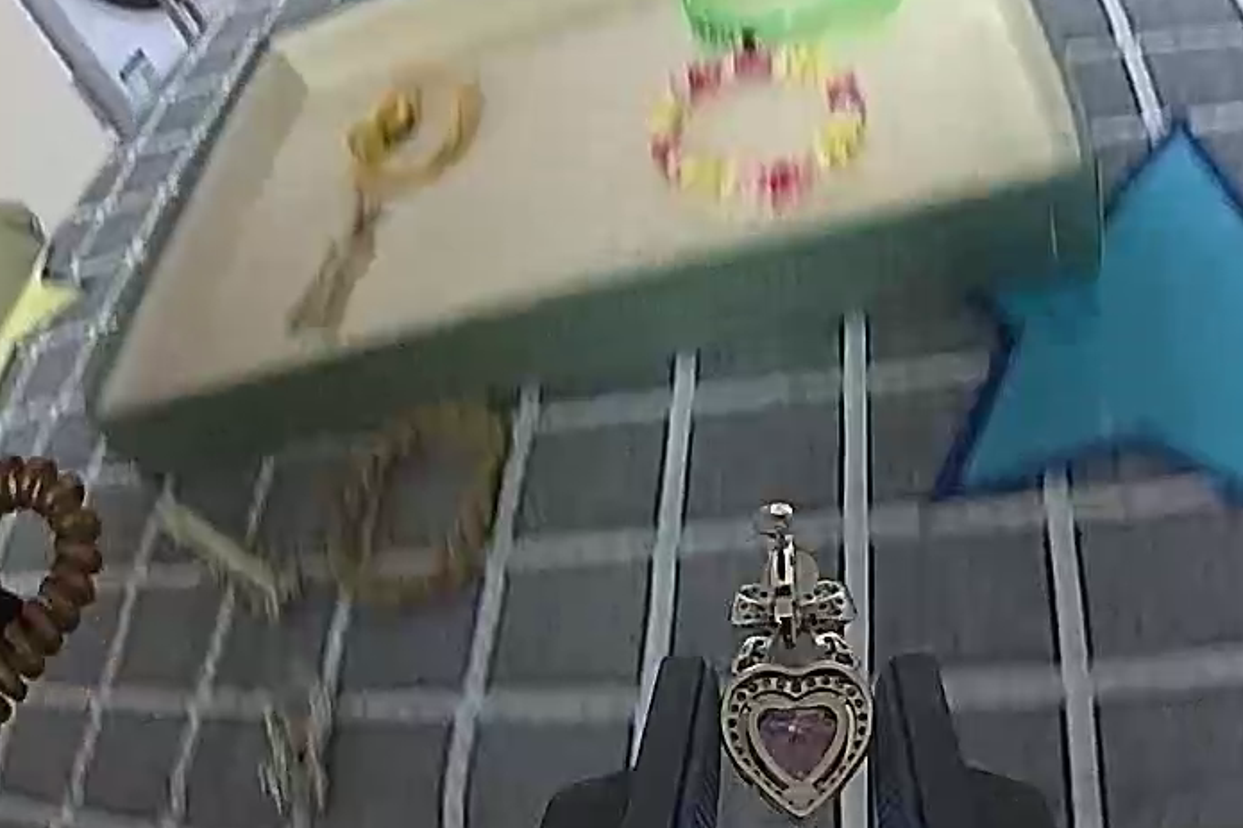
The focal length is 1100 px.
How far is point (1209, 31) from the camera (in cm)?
30.2
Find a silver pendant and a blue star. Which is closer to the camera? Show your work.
Silver pendant: at (793, 718), depth ~ 12.4 cm
Blue star: at (1190, 347), depth ~ 23.8 cm
Depths: 12.4 < 23.8
Closer to the camera: silver pendant
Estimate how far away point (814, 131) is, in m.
0.308
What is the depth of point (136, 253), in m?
0.396
